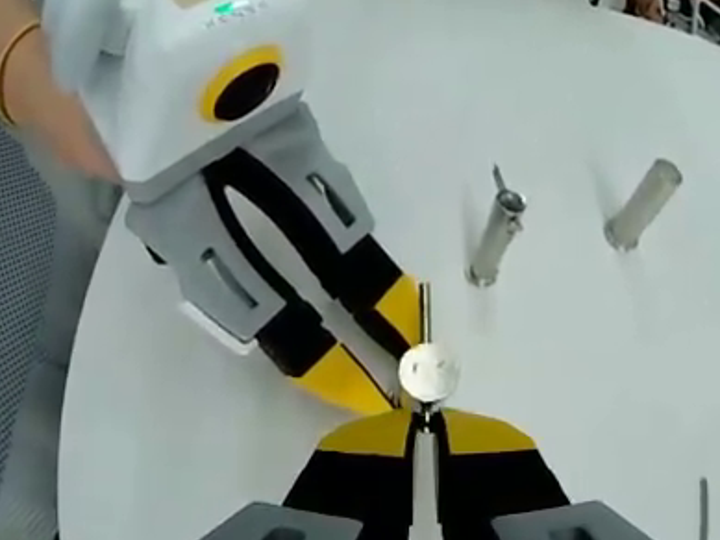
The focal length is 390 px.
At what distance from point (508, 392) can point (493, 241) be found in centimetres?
7.4

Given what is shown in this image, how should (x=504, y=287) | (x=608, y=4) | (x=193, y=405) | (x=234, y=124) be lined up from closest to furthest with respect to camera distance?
(x=234, y=124) < (x=193, y=405) < (x=504, y=287) < (x=608, y=4)

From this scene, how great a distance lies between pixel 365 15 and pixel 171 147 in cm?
36.5

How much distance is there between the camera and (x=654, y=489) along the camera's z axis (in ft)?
0.447

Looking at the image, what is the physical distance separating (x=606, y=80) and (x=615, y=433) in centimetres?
33.1

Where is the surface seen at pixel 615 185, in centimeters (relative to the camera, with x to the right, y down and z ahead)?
(18.1, -5.8, 23.2)

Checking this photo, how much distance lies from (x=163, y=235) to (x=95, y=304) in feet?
0.451

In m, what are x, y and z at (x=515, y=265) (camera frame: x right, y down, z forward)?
(0.087, -0.002, 0.208)

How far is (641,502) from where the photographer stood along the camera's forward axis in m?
0.135

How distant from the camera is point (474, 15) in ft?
1.191

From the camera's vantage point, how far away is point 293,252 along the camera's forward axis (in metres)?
0.220

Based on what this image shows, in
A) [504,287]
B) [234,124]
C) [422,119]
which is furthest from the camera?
[422,119]

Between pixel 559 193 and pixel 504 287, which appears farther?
pixel 559 193

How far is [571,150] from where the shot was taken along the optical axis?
0.821ft

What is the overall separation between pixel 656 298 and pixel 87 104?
0.290 metres

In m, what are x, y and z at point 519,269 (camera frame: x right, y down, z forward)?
(0.088, 0.000, 0.206)

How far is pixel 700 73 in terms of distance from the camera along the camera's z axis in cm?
32.7

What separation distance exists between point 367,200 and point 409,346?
11.0 centimetres

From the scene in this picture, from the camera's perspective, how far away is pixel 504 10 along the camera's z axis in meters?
0.374

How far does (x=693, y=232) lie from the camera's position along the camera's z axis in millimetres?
209

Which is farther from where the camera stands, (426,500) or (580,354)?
(580,354)

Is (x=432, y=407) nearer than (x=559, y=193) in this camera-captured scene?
Yes

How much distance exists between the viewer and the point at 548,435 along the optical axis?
0.528 feet
